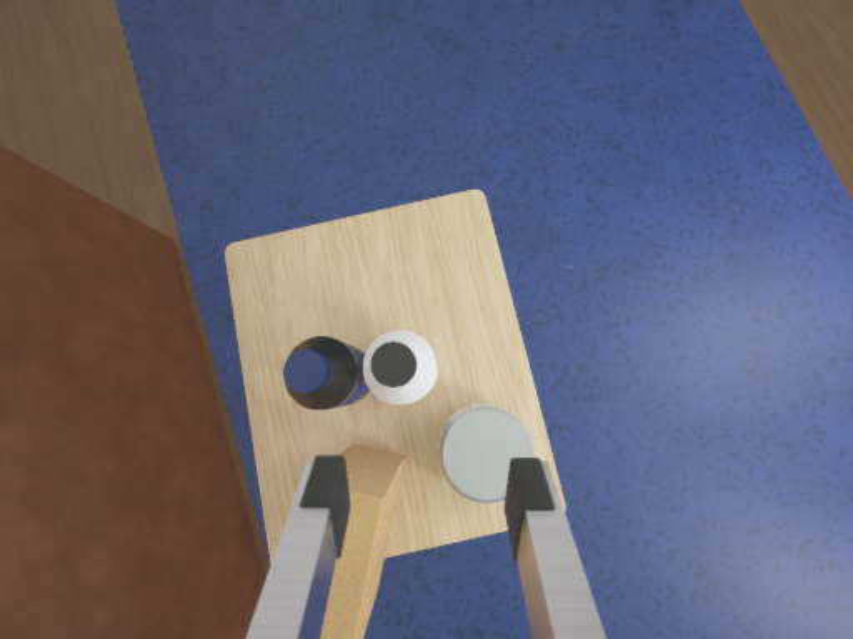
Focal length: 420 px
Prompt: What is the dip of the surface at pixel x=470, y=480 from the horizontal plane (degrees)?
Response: 0°

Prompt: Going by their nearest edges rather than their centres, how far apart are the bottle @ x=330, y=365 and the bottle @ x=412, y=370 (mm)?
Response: 7 millimeters

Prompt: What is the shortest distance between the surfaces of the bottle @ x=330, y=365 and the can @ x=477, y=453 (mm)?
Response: 81 millimeters

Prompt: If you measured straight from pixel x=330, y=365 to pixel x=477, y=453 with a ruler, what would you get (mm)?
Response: 157 millimeters

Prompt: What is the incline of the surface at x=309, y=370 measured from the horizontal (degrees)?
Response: 0°

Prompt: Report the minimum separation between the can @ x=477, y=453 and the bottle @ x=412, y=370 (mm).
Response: 32 millimeters

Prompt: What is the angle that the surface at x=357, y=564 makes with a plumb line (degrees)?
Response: 90°

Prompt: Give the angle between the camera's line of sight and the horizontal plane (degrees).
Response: 81°

